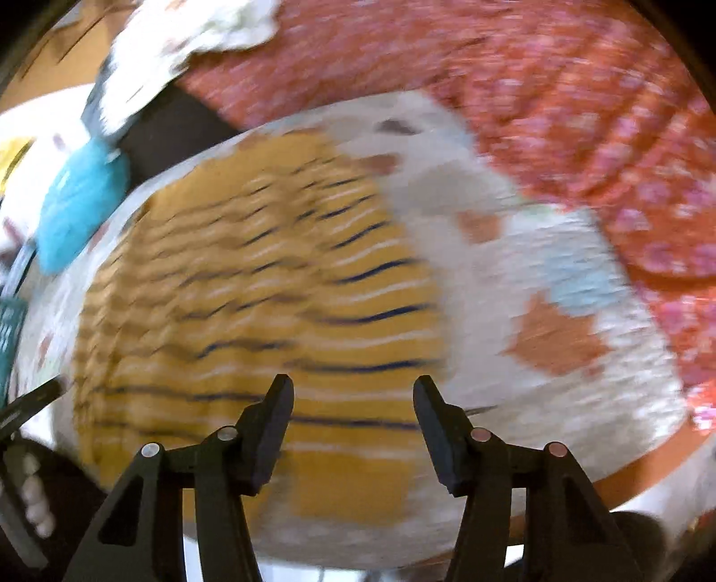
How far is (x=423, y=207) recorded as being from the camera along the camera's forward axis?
279mm

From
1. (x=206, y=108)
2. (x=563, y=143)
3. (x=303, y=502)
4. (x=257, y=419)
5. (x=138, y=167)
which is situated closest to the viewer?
(x=257, y=419)

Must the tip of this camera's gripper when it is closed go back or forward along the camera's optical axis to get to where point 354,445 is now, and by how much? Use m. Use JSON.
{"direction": "forward", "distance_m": 0.037}

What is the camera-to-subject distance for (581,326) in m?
0.17

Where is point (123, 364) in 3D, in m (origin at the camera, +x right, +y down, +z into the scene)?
(-0.234, 0.057, 0.202)

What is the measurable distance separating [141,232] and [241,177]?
0.19 metres

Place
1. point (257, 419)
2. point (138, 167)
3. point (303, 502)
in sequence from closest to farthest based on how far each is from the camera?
point (257, 419)
point (303, 502)
point (138, 167)

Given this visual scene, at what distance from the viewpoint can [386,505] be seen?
0.15m

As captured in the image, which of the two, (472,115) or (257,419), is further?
(472,115)

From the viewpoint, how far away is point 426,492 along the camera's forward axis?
14.5 centimetres

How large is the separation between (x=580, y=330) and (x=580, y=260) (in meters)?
0.08

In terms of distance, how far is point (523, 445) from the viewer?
0.14m

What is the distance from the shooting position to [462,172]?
0.30 m

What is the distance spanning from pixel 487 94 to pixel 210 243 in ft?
1.61

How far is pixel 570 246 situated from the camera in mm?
211

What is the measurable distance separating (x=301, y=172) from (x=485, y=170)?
0.773 feet

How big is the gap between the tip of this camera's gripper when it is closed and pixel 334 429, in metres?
0.06

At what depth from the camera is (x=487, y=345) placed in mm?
185

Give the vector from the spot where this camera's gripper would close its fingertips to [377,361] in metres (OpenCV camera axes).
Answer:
(0.015, 0.000, 0.061)

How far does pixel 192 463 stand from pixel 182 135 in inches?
28.17

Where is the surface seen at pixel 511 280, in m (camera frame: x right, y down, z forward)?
(0.136, -0.024, 0.208)

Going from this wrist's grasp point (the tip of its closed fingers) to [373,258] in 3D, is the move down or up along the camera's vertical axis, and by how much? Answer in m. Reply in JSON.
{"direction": "up", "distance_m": 0.077}

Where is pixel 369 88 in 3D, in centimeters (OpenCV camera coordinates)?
(3.4, -46.8, 44.8)

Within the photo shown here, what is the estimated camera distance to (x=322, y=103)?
47.2cm

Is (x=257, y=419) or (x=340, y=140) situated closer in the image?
(x=257, y=419)

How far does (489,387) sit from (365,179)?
0.23 meters

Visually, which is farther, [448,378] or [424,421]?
[448,378]
